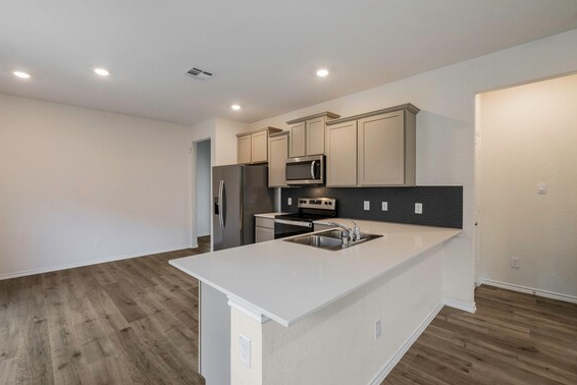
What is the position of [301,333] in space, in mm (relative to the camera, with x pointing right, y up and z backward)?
(58, -644, -1168)

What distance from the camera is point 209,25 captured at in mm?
2015

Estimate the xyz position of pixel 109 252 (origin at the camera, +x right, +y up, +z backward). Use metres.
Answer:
(-3.19, -1.06, -4.55)

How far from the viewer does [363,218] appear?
340cm

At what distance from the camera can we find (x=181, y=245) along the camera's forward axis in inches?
216

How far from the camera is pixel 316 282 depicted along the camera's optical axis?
1167 mm

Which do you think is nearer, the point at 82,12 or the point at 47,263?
the point at 82,12

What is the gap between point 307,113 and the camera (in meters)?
4.12

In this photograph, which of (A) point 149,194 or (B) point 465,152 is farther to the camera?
(A) point 149,194

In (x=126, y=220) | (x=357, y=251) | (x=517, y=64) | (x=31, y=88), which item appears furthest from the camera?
(x=126, y=220)

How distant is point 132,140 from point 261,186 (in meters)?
2.72

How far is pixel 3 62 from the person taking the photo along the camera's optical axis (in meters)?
2.62

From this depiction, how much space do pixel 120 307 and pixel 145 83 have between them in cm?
266

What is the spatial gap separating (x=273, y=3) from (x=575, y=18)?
2.32 meters

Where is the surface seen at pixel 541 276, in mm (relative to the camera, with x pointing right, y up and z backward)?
(2962, -980, -2981)

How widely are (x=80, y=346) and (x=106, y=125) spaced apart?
3730mm

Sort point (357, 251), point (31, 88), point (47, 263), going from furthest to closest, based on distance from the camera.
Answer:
point (47, 263)
point (31, 88)
point (357, 251)

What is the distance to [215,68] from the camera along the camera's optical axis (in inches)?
109

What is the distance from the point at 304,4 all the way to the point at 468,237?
2.64m

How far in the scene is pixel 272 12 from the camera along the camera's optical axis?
1.86m

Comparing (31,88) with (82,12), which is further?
(31,88)

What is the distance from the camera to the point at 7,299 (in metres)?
3.01

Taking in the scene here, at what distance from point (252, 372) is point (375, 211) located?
261 cm
